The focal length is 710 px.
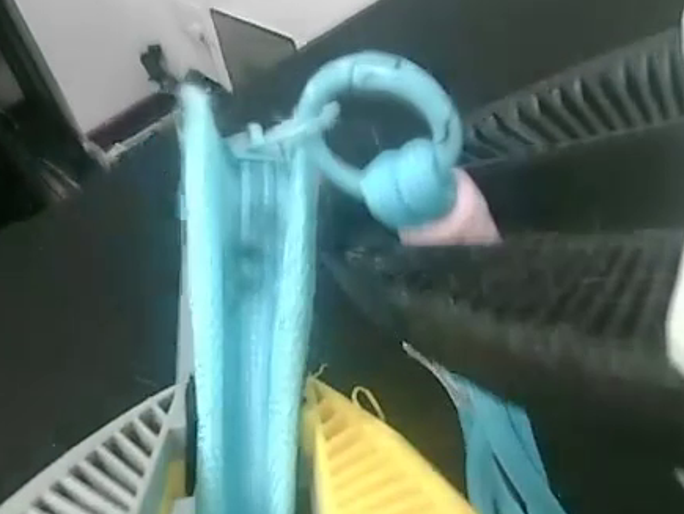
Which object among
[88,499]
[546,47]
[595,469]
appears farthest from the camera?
[546,47]

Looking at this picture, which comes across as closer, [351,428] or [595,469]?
[351,428]

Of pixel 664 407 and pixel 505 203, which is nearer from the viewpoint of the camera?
pixel 664 407

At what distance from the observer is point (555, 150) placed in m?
0.138

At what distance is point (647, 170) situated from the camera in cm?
13.4

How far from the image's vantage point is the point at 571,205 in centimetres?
14.6

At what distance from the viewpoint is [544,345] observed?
106mm

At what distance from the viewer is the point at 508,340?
11.0cm

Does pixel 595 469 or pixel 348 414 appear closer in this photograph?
pixel 348 414

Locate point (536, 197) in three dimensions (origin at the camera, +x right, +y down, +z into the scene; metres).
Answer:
(0.038, -0.012, 0.146)

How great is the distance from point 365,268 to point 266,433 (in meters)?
0.036

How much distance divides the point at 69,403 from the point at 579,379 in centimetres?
34.6

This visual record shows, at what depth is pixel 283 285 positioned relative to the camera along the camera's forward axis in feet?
0.437

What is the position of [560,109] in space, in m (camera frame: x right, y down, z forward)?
(0.040, -0.027, 0.139)

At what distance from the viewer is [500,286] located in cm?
11.5

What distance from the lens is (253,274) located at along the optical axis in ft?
0.444

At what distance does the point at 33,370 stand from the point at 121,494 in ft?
1.157

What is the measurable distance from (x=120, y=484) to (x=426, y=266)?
6.3cm

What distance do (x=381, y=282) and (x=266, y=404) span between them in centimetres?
3.1

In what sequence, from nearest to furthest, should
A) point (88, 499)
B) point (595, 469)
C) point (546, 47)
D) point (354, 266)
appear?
point (88, 499), point (354, 266), point (595, 469), point (546, 47)

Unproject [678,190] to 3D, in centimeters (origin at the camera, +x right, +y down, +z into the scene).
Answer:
(5.8, -1.1, 13.3)

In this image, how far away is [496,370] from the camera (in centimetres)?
11.6

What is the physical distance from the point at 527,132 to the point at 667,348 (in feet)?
0.195
